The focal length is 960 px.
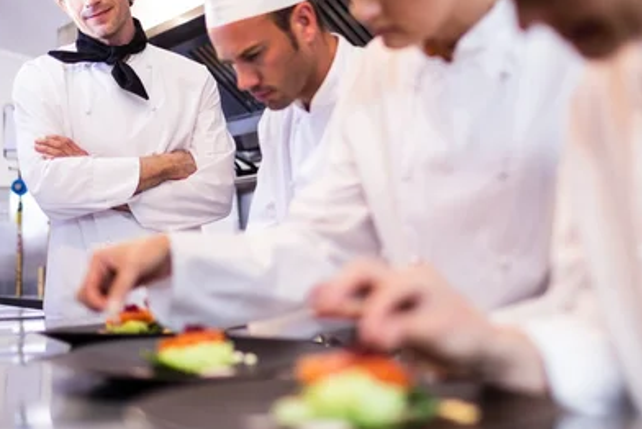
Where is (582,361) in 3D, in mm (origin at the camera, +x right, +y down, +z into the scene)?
(281, 157, 1026)

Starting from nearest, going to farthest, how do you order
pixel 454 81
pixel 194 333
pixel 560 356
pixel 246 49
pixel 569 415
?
pixel 569 415 < pixel 560 356 < pixel 194 333 < pixel 454 81 < pixel 246 49

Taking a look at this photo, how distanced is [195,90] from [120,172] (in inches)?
17.5

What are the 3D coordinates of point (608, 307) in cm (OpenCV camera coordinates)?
(33, 11, 110)

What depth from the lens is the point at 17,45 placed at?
8.83 meters

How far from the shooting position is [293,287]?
64.3 inches

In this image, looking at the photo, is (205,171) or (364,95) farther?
(205,171)

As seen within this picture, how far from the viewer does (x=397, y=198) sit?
5.69ft

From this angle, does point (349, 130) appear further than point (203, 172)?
No

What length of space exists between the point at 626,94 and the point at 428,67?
25.8 inches

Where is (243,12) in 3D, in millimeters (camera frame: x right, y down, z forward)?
(-193, -502, 2372)

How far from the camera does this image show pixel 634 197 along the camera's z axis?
107 centimetres

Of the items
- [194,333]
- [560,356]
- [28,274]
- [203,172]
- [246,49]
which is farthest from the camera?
[28,274]

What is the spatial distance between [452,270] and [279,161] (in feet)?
3.76

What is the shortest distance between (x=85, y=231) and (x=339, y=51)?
1.08 metres

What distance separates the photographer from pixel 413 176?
1659 millimetres

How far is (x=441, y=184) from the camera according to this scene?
1.63m

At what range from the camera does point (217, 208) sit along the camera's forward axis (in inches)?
118

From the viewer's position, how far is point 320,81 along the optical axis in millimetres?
2508

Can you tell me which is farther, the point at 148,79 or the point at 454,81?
the point at 148,79

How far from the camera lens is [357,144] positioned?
1800 mm

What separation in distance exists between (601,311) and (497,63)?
23.6 inches

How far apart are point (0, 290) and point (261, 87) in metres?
5.51
